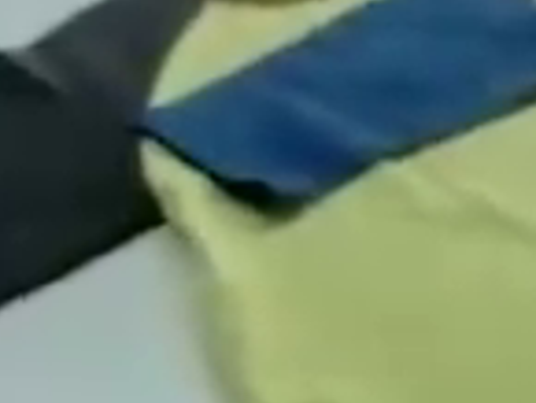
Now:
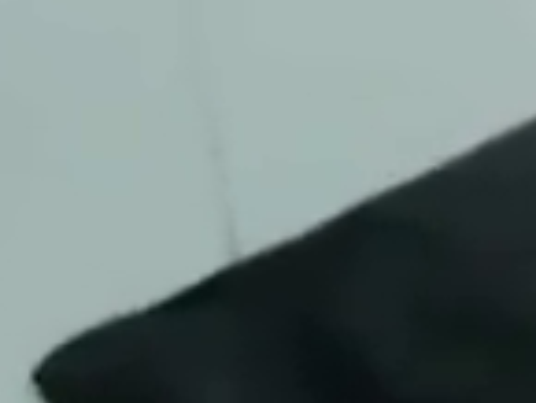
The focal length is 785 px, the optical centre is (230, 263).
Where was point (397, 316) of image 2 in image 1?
out of view
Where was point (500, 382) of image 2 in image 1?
out of view
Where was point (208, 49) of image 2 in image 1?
out of view
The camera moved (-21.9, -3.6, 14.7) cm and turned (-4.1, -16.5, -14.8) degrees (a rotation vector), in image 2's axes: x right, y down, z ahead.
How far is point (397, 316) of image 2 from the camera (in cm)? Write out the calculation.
Match in image 1: out of view, so can't triangulate
Estimated depth ~ 15.7 cm
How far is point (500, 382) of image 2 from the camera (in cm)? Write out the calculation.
Match in image 1: out of view, so can't triangulate
Estimated depth ~ 14.8 cm
